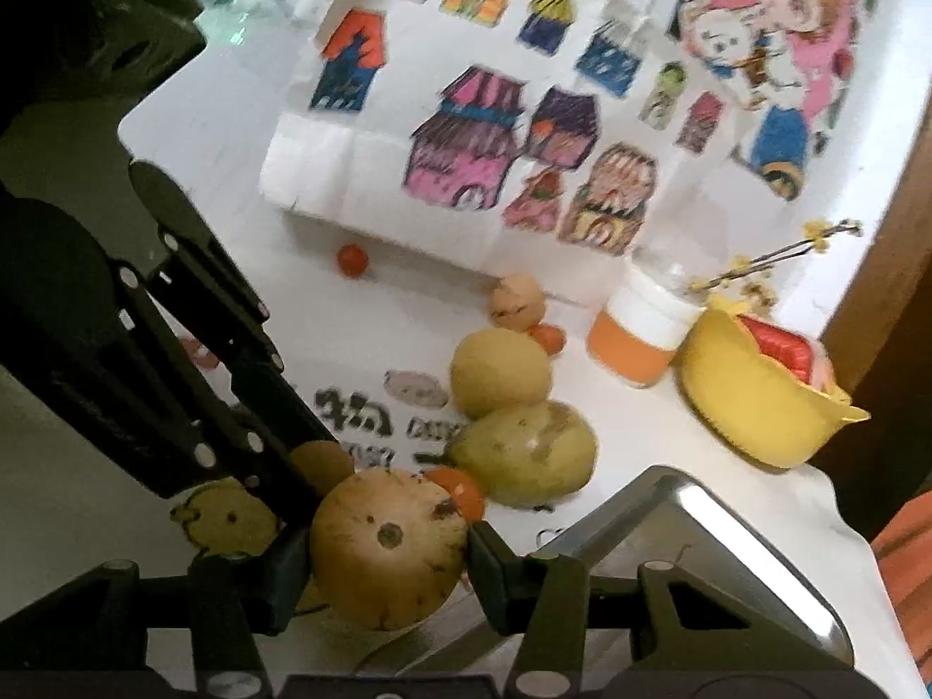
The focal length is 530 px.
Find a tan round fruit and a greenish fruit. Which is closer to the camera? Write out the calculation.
Tan round fruit: at (389, 533), depth: about 13.5 cm
Greenish fruit: at (525, 454), depth: about 23.2 cm
Comparison: 13.5 < 23.2
Answer: tan round fruit
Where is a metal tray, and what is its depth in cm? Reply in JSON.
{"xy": [662, 517], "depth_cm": 29.6}
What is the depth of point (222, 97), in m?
0.308
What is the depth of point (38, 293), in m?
0.097
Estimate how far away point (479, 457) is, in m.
0.241
